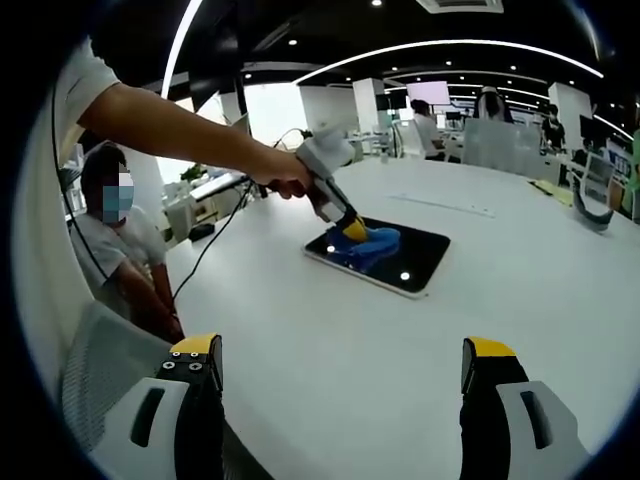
Operator: Which one is closer up, the surface at (273, 90) or the surface at (154, 190)?
Robot: the surface at (154, 190)
Operator: The surface at (390, 101) is how far from the camera?
Robot: 3.27 meters
Operator: how far away is the surface at (304, 315) from the surface at (154, 190)
Robot: 4.20 meters
